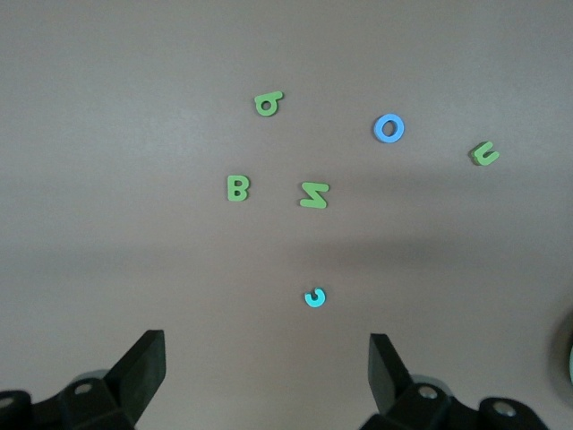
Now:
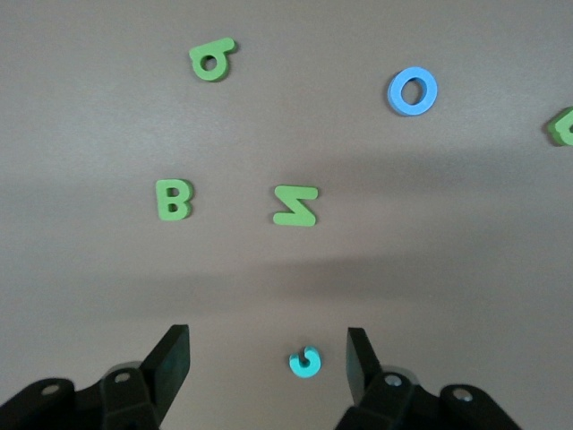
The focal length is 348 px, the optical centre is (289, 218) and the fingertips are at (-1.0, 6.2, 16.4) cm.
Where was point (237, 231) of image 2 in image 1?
[276, 209]
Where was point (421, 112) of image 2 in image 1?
[394, 141]
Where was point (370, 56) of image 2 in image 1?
[364, 106]
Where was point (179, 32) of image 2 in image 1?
[248, 86]
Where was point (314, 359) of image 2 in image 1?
[321, 295]
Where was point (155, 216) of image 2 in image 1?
[225, 198]
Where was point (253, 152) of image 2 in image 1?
[289, 160]
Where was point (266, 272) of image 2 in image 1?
[293, 237]
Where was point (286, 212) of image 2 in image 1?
[308, 199]
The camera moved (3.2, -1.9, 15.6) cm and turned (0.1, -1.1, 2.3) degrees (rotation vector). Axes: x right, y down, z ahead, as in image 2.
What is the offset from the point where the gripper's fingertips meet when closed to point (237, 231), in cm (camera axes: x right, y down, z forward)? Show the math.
Same point in image 1: (276, 209)
Lens distortion: small
Without the rotation = (276, 209) rotated by (-0.1, 1.1, -2.3) degrees = (282, 210)
Parallax in x = 282 - 237 = 45 px
Pixels from centre = 282 - 289 = -7 px
Depth = (focal length × move right - pixels from centre × move ahead) / parallax = (348 × 3.2 - (-7) × 15.6) / 45 = (1113.6 - (-109.2)) / 45 = 1222.8 / 45 = 27.2 cm
Right of the camera = (x - centre x) × depth / focal length = (237 - 289) × 27.2 / 348 = -4.1 cm
Down from the camera = (y - centre y) × depth / focal length = (231 - 218) × 27.2 / 348 = 1.0 cm
From the fingertips = (right, down, depth) - fingertips = (-4.1, 1.0, 27.2) - (-1.0, 6.2, 16.4) = (-3.1, -5.2, 10.8) cm
Between the fingers? no
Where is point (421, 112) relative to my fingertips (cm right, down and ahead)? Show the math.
Same point in image 1: (394, 141)
Lens distortion: small
Without the rotation = (394, 141) rotated by (-0.1, 1.1, -2.3) degrees = (398, 137)
Parallax in y = 137 - 112 = 25 px
Pixels from centre = 137 - 218 = -81 px
Depth = (focal length × move down - pixels from centre × move ahead) / parallax = (348 × (-1.9) - (-81) × 15.6) / 25 = (-661.2 - (-1263.6)) / 25 = 602.4 / 25 = 24.1 cm
Right of the camera = (x - centre x) × depth / focal length = (421 - 289) × 24.1 / 348 = 9.1 cm
Down from the camera = (y - centre y) × depth / focal length = (112 - 218) × 24.1 / 348 = -7.3 cm
From the fingertips = (right, down, depth) - fingertips = (9.1, -7.3, 24.1) - (-1.0, 6.2, 16.4) = (10.1, -13.5, 7.7) cm
Between the fingers? no
